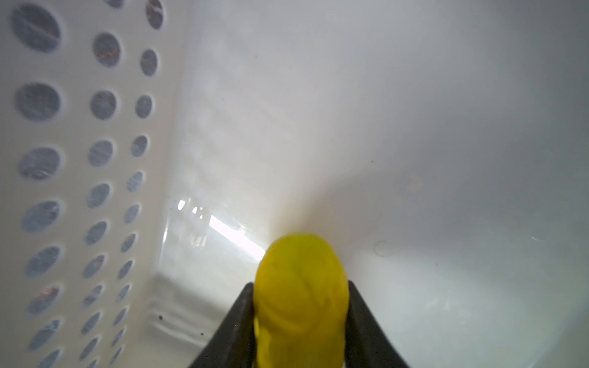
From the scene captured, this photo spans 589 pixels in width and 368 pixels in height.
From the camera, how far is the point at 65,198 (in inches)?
2.57

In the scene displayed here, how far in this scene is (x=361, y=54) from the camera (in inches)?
3.35

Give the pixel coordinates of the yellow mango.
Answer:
[301,296]

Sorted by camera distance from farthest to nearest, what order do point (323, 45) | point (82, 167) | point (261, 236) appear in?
1. point (261, 236)
2. point (323, 45)
3. point (82, 167)

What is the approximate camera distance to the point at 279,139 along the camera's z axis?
0.316ft

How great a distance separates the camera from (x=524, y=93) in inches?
3.28

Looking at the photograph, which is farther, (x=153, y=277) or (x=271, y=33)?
(x=153, y=277)

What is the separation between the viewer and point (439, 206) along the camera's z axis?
99 millimetres

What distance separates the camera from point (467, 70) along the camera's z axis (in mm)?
83

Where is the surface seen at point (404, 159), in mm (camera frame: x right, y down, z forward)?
(50, -8, 94)

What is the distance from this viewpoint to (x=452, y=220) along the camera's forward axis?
3.94 inches

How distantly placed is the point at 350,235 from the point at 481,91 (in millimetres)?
80

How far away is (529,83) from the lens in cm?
8.2

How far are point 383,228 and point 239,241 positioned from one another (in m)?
0.076

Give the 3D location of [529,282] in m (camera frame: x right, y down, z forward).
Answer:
(0.121, 0.050, 0.106)

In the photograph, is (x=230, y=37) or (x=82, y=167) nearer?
(x=82, y=167)

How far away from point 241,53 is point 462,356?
0.647 feet

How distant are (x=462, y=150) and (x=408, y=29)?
0.053 meters
